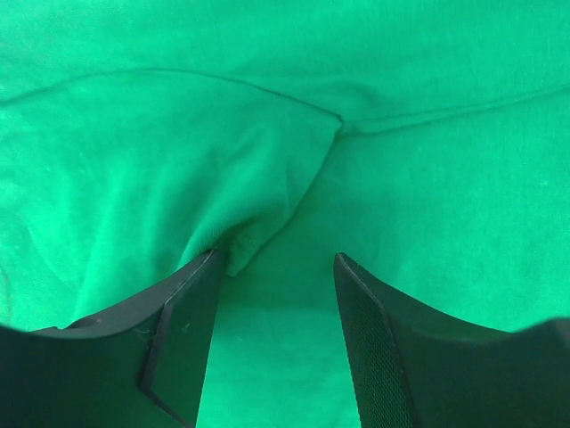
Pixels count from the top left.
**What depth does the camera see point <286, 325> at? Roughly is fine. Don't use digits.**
one hundred seventy-one millimetres

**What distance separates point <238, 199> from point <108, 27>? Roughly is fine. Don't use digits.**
eighty-seven millimetres

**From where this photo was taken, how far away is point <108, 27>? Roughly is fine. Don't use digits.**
one hundred thirty-nine millimetres

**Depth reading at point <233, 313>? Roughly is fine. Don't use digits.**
one hundred seventy-six millimetres

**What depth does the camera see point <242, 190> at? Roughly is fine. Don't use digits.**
one hundred forty-four millimetres

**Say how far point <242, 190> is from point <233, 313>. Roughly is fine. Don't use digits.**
sixty-eight millimetres

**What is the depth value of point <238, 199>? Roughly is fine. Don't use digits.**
one hundred forty-five millimetres

